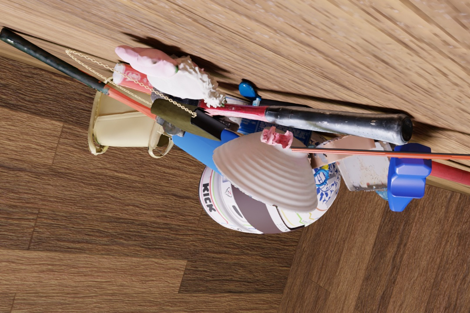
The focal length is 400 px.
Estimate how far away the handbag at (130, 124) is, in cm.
83.5
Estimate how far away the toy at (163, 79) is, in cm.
41.0
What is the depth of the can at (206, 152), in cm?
74.4
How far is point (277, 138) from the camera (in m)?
0.45
